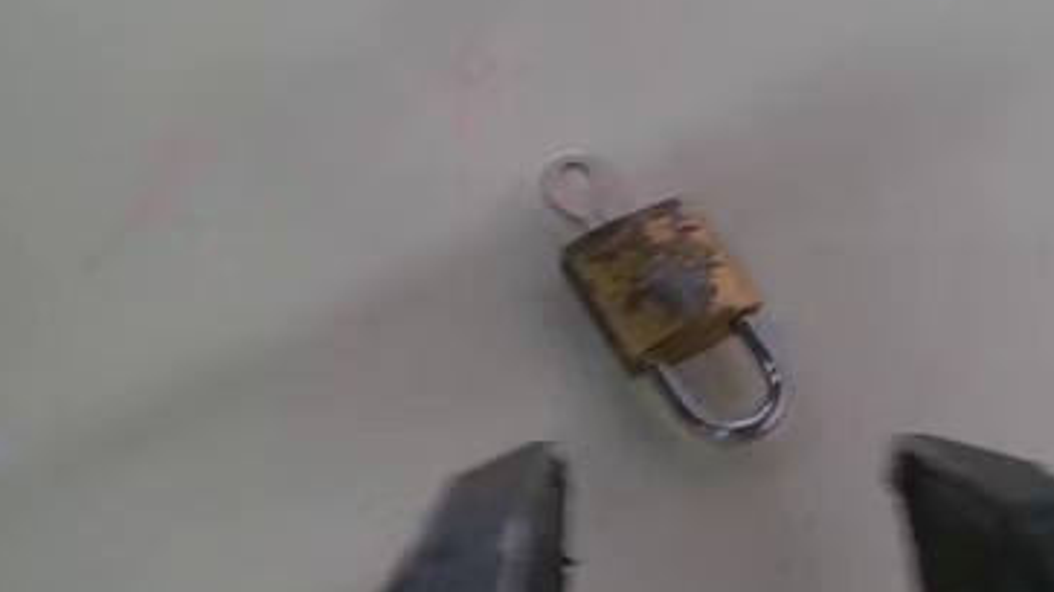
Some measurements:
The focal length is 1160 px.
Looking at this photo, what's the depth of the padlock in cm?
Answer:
16.3 cm
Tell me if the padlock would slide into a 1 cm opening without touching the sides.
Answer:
Nope
